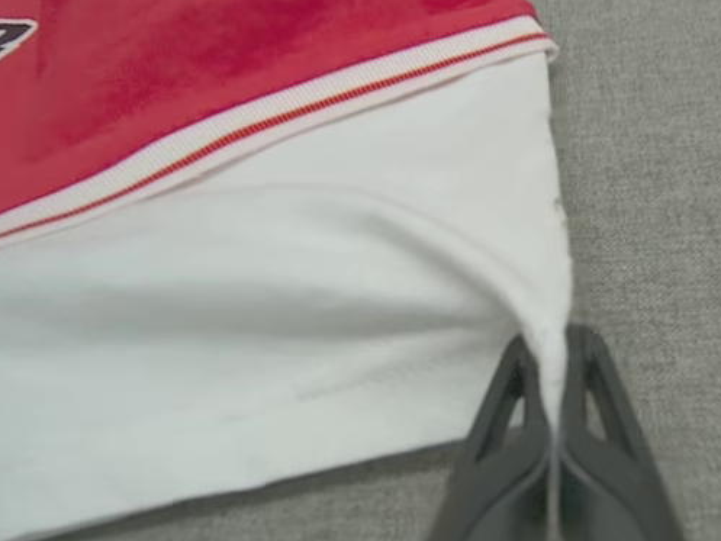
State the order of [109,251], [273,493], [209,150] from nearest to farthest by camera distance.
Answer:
[273,493] < [109,251] < [209,150]

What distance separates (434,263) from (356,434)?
3.2 centimetres

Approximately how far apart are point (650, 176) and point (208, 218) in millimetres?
89

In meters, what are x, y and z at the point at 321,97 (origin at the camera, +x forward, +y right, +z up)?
(0.173, -0.008, 0.040)

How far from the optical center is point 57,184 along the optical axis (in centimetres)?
17.7

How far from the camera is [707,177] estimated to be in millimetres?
138

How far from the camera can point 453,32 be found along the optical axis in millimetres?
177

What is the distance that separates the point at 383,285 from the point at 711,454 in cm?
6.2

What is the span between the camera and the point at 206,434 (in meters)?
0.13

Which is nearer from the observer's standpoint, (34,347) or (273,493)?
(273,493)

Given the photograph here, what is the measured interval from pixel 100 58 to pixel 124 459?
0.326 ft

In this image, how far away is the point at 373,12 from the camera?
18.6 centimetres

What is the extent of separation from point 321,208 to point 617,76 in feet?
0.27

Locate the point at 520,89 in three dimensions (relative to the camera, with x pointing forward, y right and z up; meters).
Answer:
(0.160, 0.036, 0.041)

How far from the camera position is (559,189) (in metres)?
0.14

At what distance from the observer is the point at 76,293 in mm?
147

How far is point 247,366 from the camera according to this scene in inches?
5.38

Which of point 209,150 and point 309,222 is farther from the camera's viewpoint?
point 209,150

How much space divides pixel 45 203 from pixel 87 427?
0.183 ft

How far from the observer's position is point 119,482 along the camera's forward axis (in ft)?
0.43

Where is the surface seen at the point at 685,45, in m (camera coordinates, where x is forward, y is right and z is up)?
(0.168, 0.080, 0.057)

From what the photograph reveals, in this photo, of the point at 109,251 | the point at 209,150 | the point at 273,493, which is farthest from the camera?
the point at 209,150
